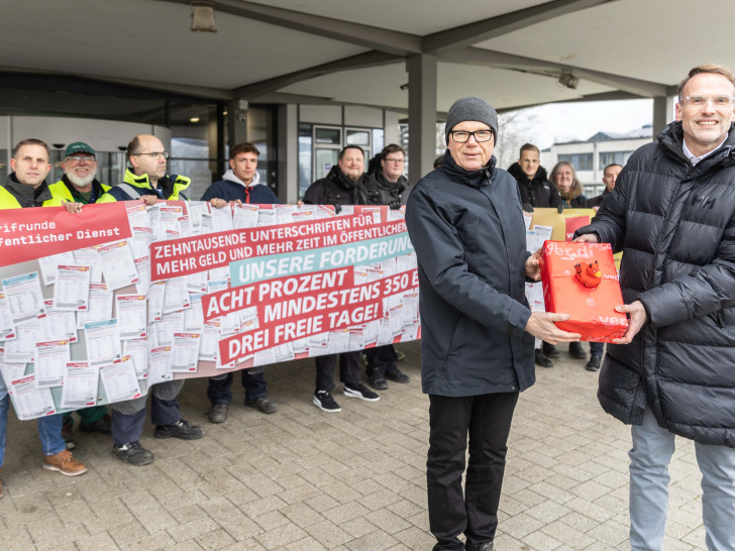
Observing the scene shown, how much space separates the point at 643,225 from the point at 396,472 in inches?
89.8

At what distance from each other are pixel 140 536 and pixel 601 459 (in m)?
2.98

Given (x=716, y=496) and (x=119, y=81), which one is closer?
(x=716, y=496)

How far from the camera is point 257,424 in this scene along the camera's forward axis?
4.89 metres

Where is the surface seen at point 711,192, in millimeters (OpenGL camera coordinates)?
(1342, 325, -2406)

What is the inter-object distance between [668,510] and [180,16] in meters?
9.89

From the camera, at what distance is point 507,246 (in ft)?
9.08

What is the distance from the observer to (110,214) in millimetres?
4062

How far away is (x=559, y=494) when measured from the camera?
3709 mm

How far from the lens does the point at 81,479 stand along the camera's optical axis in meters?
3.92

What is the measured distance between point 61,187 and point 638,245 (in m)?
3.80

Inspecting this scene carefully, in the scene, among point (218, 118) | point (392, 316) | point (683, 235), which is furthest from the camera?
point (218, 118)

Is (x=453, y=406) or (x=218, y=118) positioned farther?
(x=218, y=118)

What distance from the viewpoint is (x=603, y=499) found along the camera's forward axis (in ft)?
12.0

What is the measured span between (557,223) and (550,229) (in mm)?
101

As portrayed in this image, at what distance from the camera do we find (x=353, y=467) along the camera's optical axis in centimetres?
407

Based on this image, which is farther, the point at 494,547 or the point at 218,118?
the point at 218,118

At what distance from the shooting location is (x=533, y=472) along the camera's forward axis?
402 cm

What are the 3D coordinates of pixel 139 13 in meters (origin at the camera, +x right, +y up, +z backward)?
(-3.67, 4.23, -9.95)

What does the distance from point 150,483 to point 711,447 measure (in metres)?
3.12

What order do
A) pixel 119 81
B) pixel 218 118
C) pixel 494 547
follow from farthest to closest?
pixel 218 118, pixel 119 81, pixel 494 547

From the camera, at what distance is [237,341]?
15.6 feet

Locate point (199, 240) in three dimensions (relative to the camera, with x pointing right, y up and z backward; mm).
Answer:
(-1240, 257, -4547)
